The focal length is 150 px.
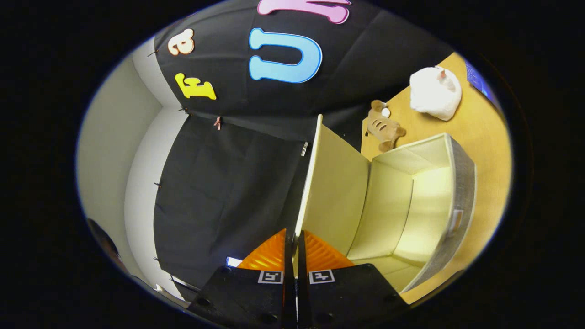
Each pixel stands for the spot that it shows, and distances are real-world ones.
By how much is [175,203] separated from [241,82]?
1113 mm

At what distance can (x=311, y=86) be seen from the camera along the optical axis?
23.17 inches

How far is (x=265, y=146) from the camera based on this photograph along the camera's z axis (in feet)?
3.470

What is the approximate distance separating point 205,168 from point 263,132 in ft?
1.796

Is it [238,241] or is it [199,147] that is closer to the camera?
[238,241]

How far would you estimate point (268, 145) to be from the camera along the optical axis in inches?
41.76

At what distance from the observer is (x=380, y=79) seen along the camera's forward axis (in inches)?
16.42

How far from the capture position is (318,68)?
46.1cm

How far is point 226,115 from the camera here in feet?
3.402

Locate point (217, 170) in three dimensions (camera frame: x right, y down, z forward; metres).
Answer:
(-0.576, 0.002, 1.002)

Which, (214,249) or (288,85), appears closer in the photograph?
(288,85)

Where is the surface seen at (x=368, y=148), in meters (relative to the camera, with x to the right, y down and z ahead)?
(0.347, -0.121, 0.651)

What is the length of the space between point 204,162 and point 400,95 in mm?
1301

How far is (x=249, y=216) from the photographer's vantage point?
93.7cm

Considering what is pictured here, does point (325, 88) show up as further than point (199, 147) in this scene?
No

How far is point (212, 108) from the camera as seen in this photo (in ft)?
3.084

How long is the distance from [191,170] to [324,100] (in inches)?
43.23
